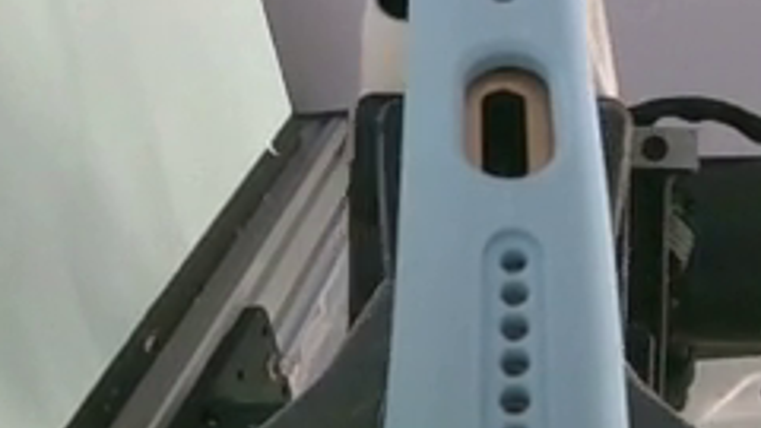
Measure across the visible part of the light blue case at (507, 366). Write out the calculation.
Actual span: about 1.6 cm
Opposite edges: (391, 366), (623, 366)
Span in the image = 623 - 391 = 232 px
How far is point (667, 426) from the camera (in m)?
0.10
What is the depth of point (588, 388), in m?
0.08
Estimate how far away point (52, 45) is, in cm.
52.6
